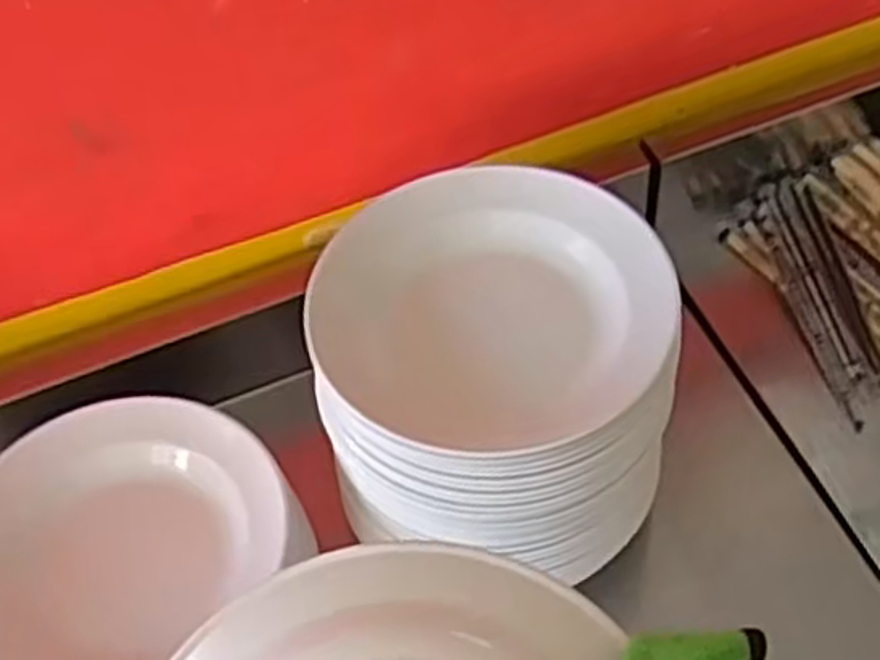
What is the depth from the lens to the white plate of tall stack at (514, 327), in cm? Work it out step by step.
Edges: (304, 311), (679, 308)
True span across the line of sight ≈ 23.1 cm
Span in pixels = √((679 − 304)² + (311 − 308)²) = 375 px
Focal length ≈ 1040 px
Depth = focal length × true span ÷ span in pixels = 1040 × 23.1 ÷ 375 = 64.1 cm
